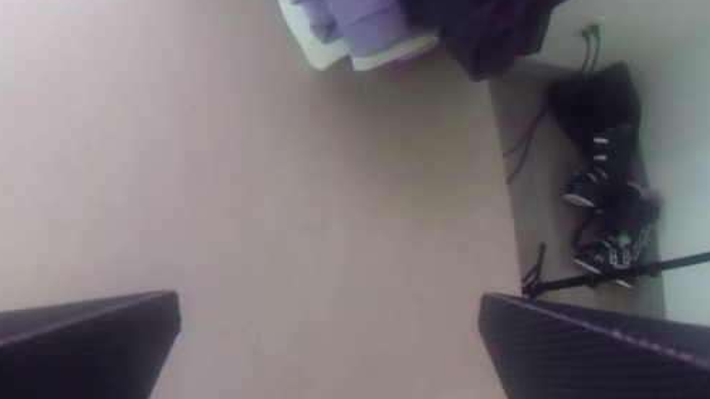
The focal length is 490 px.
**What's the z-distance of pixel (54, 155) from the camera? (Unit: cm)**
approx. 25.5 cm

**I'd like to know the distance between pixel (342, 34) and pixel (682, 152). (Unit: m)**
approx. 1.552 m

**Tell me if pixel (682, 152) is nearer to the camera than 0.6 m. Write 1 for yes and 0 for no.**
0

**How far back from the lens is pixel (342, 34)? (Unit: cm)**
approx. 26.4 cm

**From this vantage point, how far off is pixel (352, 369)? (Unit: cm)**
approx. 28.9 cm

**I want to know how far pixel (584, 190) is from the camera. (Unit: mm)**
approx. 1506 mm

